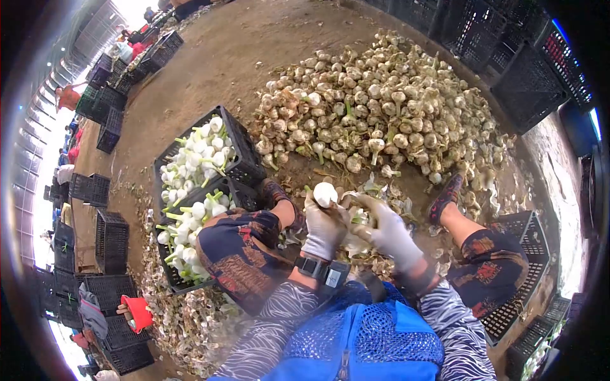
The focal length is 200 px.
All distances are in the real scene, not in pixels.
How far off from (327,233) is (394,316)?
0.650 ft

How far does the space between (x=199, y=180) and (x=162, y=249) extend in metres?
0.339

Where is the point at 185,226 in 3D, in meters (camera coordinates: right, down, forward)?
(-0.425, 0.123, 0.566)

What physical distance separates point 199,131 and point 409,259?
76.0 cm

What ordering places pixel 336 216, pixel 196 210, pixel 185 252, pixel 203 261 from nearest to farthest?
pixel 203 261, pixel 336 216, pixel 185 252, pixel 196 210

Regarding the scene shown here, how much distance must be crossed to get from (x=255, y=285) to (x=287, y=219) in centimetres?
33.2

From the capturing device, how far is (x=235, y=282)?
1.029ft

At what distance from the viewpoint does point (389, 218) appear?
0.312m

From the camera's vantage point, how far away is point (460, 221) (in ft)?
1.496

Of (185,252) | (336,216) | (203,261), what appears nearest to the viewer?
(203,261)

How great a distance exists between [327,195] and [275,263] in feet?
0.579

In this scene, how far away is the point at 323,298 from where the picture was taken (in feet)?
1.069

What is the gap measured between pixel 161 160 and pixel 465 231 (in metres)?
1.198

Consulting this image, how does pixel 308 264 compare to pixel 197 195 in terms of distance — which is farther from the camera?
pixel 197 195

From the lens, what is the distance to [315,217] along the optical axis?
1.231 ft

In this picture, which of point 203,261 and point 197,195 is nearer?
point 203,261

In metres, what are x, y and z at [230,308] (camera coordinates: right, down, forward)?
(-0.294, 0.440, 0.592)

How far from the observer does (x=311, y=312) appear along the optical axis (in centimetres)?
31.5

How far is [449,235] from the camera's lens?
601 mm

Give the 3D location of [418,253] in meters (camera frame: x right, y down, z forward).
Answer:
(0.197, 0.112, 0.298)

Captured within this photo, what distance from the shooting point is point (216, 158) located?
606 millimetres

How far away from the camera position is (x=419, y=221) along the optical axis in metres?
0.643
